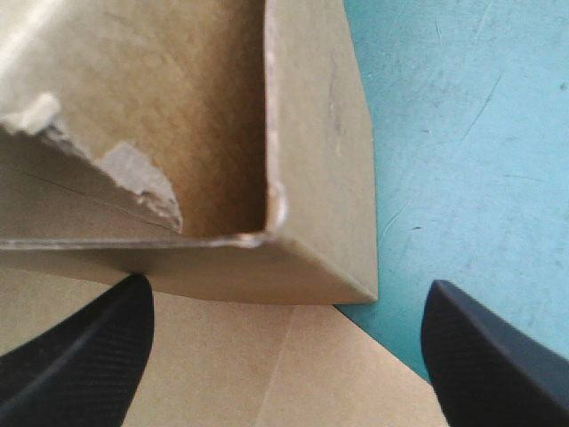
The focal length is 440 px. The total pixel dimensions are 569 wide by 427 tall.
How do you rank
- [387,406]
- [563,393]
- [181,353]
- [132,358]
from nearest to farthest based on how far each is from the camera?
[563,393]
[132,358]
[387,406]
[181,353]

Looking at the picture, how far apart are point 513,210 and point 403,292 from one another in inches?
2.74

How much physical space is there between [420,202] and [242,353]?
0.419 feet

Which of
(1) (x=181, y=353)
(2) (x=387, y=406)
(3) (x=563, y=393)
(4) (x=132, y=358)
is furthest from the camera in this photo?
(1) (x=181, y=353)

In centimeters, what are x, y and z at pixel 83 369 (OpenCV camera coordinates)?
(-3.8, 3.3, 8.4)

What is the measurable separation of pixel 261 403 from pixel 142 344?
0.457 ft

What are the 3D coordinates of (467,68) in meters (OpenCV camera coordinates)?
(0.105, -0.071, 0.252)

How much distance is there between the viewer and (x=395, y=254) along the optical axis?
236 mm

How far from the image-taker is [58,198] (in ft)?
0.977

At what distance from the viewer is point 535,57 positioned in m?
0.243

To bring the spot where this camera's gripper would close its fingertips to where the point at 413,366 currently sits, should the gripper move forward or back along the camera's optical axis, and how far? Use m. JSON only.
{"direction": "forward", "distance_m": 0.097}

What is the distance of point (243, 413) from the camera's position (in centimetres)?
23.2

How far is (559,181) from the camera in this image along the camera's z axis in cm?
22.4

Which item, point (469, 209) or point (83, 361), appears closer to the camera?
point (83, 361)

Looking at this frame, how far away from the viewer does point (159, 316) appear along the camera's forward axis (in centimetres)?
25.9

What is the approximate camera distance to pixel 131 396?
109mm

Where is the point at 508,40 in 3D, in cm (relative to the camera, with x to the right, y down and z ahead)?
(12.7, -8.6, 25.0)

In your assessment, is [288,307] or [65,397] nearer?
[65,397]

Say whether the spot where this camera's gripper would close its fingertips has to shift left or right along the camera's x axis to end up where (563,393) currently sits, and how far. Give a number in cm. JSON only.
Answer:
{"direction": "right", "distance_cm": 4.3}

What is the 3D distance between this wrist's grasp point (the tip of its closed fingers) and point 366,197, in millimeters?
92

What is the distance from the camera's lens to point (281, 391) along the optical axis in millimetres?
230

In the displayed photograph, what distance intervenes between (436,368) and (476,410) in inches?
0.78

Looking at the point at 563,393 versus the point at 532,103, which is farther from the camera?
the point at 532,103

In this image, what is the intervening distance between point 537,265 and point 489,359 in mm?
153

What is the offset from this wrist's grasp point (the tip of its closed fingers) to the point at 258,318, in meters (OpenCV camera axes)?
(-0.015, 0.037, 0.121)

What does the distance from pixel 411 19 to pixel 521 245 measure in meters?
0.147

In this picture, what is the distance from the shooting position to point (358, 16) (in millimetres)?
281
